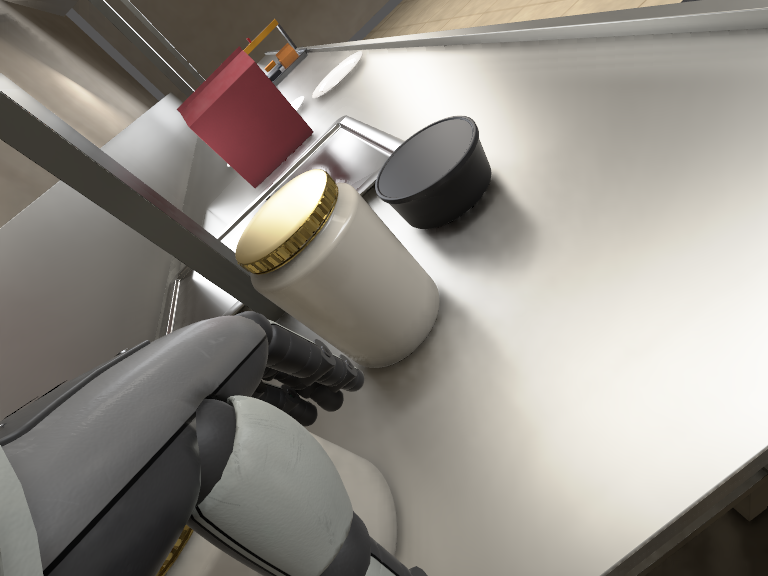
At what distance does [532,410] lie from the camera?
35.4cm

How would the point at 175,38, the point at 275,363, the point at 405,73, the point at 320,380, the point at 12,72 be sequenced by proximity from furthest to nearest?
the point at 175,38 → the point at 12,72 → the point at 405,73 → the point at 320,380 → the point at 275,363

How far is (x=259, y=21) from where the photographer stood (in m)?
6.472

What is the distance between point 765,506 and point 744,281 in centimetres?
86.8

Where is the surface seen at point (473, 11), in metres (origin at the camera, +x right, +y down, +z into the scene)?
(0.921, -2.846, 3.894)

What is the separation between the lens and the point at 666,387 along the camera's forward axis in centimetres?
30.4

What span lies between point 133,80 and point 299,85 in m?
4.332

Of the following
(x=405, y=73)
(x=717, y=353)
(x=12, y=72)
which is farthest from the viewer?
(x=12, y=72)

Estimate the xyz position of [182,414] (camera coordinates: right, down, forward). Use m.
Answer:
(-0.034, 0.021, 0.064)

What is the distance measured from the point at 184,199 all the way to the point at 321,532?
241.3 centimetres

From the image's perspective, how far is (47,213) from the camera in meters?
1.101

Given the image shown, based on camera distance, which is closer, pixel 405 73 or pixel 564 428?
pixel 564 428

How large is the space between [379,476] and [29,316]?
0.872 metres

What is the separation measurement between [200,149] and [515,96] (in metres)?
3.034

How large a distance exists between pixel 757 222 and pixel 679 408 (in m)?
0.187

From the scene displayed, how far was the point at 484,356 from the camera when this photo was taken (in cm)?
41.8

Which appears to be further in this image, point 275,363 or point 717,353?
point 717,353

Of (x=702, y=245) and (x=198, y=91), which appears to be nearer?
(x=702, y=245)

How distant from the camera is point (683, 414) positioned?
0.943 feet

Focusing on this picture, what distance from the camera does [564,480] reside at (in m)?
0.308

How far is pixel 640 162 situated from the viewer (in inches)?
17.55

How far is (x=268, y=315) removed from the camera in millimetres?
720

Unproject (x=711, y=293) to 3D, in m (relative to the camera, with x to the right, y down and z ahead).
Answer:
(0.280, 0.005, 0.323)
